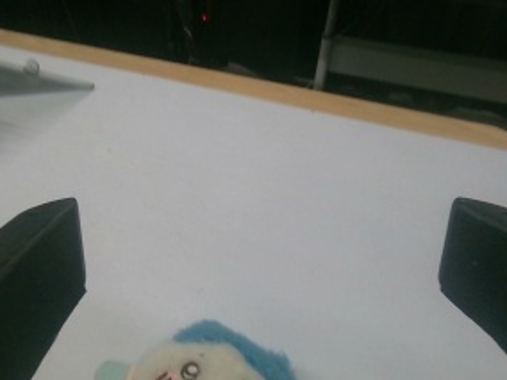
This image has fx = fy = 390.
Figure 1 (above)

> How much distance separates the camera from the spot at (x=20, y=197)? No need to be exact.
Its depth is about 10 in.
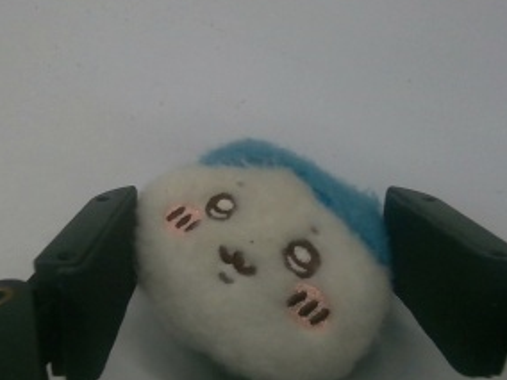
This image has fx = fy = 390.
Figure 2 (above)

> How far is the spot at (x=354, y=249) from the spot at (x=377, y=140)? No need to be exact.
3 in or so.
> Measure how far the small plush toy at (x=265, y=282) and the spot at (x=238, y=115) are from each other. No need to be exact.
About 3 in, straight-line.
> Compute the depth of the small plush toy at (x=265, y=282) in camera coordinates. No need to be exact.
I'd estimate 3 in.
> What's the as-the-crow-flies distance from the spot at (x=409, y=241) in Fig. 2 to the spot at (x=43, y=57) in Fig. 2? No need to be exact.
It comes to 6 in.
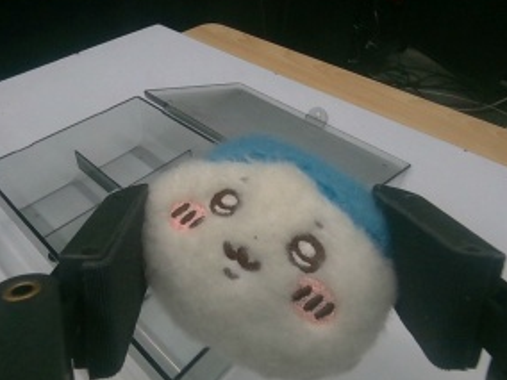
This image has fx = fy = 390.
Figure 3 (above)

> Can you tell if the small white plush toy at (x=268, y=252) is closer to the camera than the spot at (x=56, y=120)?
yes
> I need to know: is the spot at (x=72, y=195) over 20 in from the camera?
no
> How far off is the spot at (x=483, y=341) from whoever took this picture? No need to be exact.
That's 3 in.
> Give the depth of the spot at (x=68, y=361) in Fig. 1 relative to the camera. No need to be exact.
Somewhere near 7 in.
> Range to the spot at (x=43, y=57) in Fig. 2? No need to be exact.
6 in or so.
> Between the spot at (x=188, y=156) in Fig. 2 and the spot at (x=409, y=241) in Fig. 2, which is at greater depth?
I'd go with the spot at (x=188, y=156) in Fig. 2.
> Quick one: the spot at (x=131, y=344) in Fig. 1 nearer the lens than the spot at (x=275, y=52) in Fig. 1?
yes
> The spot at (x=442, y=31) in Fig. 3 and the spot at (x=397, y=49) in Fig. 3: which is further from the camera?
The spot at (x=397, y=49) in Fig. 3, it's more distant.
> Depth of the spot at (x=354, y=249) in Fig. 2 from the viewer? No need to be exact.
3 in from the camera.
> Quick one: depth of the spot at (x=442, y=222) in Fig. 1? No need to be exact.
Depth: 11 in.
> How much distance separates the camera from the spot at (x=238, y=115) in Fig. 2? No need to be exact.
6 in.
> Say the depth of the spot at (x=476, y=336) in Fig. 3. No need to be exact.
It's 3 in away.
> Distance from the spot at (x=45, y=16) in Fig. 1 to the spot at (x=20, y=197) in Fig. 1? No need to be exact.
Somewhere around 57 in.
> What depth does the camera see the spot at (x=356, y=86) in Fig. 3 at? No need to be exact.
19 in, roughly.
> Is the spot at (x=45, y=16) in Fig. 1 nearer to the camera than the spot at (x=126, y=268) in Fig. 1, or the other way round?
The spot at (x=126, y=268) in Fig. 1 is nearer the lens.
